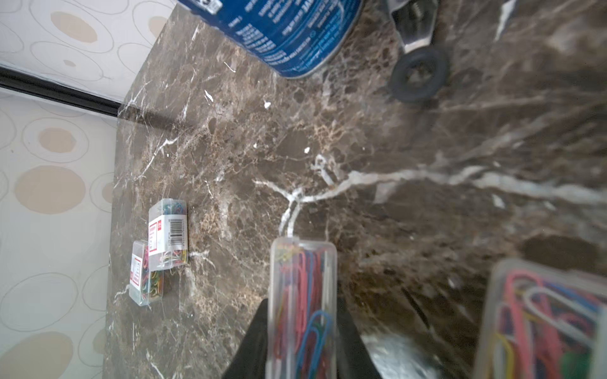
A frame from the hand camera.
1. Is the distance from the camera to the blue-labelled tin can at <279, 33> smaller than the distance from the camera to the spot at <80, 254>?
Yes.
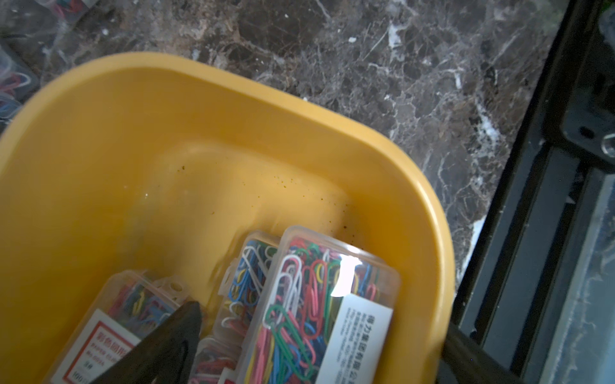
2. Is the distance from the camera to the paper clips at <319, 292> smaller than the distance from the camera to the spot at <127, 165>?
Yes.
